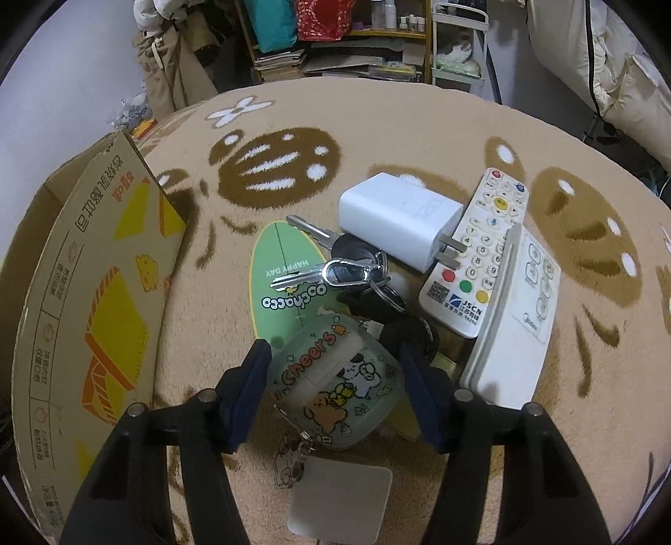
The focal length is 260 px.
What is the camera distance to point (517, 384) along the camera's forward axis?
0.100m

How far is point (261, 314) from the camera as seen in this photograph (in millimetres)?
146

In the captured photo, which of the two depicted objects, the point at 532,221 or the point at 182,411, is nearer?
the point at 182,411

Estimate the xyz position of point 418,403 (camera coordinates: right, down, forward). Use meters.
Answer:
(0.031, 0.045, 0.083)

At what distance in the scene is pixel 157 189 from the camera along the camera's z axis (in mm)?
150

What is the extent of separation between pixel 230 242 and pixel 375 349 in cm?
13.2

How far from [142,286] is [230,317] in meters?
0.067

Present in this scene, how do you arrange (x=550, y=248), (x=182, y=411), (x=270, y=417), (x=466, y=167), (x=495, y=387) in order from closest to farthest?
1. (x=182, y=411)
2. (x=495, y=387)
3. (x=270, y=417)
4. (x=550, y=248)
5. (x=466, y=167)

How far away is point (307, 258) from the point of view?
159 mm

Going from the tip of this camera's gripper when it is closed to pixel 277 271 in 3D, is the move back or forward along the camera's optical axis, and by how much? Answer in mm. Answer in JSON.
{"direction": "forward", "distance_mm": 28}

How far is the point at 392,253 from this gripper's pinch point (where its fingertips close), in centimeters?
6.2

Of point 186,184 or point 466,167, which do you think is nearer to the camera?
point 466,167

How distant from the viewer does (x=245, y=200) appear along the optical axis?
0.646ft

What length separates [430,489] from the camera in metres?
0.097

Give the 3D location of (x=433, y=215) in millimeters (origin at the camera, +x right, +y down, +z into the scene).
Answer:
(54, -34, 131)

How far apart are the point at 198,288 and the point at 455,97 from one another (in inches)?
15.10

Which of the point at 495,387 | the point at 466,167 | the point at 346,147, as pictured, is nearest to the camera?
the point at 495,387

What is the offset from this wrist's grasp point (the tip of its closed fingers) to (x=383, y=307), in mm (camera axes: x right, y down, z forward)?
(25, -21, 6)

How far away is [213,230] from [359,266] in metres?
0.121

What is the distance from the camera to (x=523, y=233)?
0.124m

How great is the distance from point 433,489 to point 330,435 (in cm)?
7.2

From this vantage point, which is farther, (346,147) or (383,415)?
(346,147)

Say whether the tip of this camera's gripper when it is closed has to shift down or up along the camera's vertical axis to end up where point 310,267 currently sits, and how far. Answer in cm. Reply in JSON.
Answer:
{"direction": "up", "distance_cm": 4.3}

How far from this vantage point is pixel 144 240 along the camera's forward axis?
0.141 meters

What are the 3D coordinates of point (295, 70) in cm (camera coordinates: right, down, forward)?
(-14.8, -80.4, 75.4)

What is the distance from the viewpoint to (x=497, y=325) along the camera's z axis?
0.352 ft

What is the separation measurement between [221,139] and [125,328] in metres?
0.234
